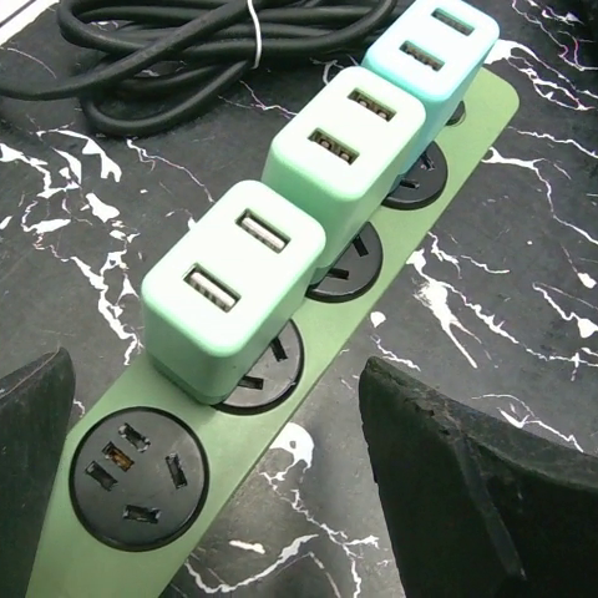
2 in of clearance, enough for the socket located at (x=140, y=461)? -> yes
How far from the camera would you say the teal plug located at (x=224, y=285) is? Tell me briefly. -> Maybe 4.4 in.
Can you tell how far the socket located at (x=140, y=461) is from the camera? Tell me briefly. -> About 5.6 in from the camera.
